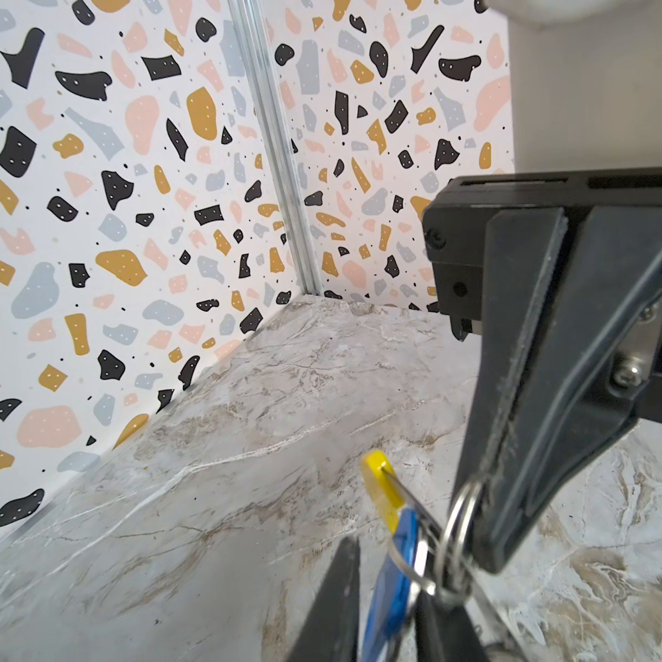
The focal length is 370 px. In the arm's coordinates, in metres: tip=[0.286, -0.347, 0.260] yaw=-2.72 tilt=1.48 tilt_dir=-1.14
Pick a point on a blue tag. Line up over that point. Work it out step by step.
Blue tag: at (394, 576)
Spot straight below the gripper: (380, 564)
Error right in the picture ≈ 0.004 m
Error up in the picture ≈ -0.008 m
Picture right, in the arm's axes = (cos(yaw), sin(yaw)) = (cos(-2.72), sin(-2.72)) = (-0.912, -0.409)
Picture up, in the arm's axes = (-sin(yaw), cos(yaw)) = (0.409, -0.912)
Move = error right × picture right + error up × picture up = 0.004 × (-0.912, -0.409) + (-0.008) × (0.409, -0.912) = (-0.007, 0.006) m
Target = tip + move = (0.286, -0.347) + (-0.007, 0.006) = (0.279, -0.341) m
Length of the move = √((-0.007)² + 0.006²) = 0.009 m
Lined up to begin with (within 0.02 m)? 0.009 < 0.02, so yes
